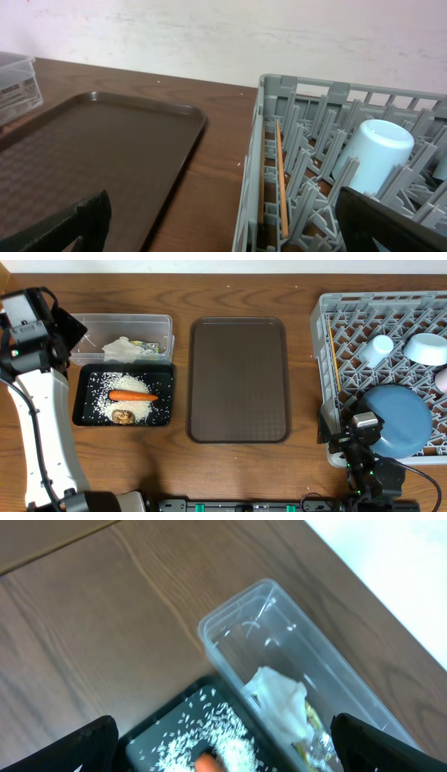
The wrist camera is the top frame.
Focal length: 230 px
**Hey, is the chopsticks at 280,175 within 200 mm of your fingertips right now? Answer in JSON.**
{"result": false}

